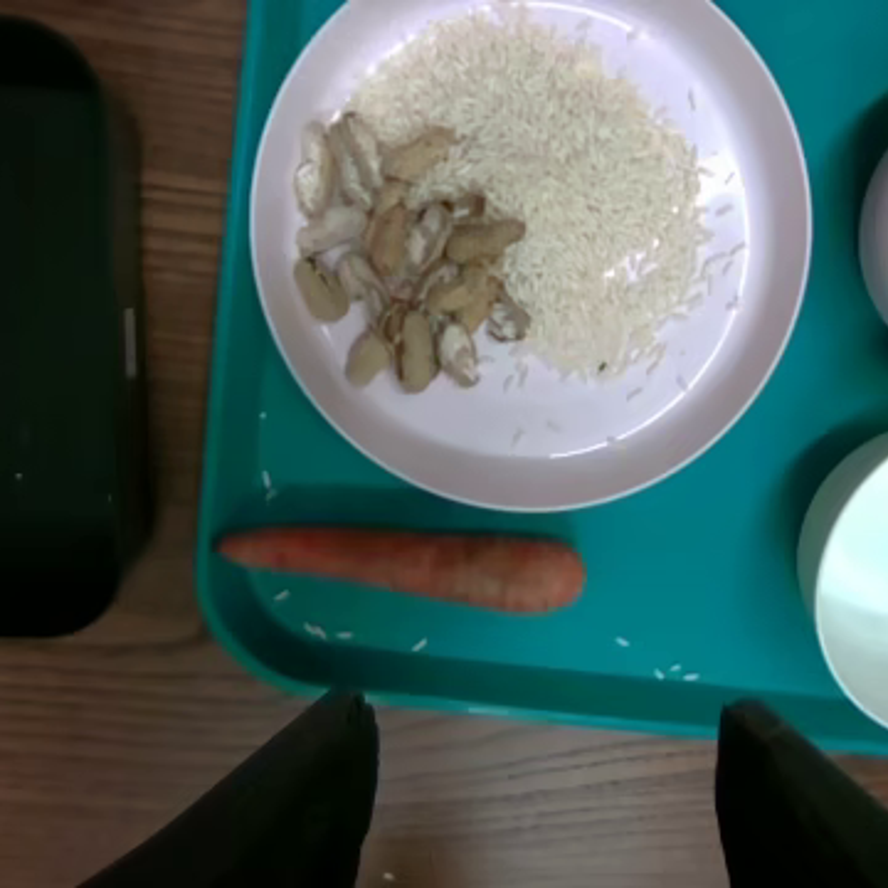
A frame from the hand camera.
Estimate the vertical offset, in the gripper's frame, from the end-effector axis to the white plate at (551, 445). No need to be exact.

It's 6 cm down.

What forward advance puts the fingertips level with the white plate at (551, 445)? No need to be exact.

Something like 19 cm.

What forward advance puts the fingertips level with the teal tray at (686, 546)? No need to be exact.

Something like 19 cm.

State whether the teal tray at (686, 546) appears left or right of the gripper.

Right, that's it.

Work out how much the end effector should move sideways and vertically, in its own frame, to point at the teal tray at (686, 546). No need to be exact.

Shift 5 cm right and 10 cm down.

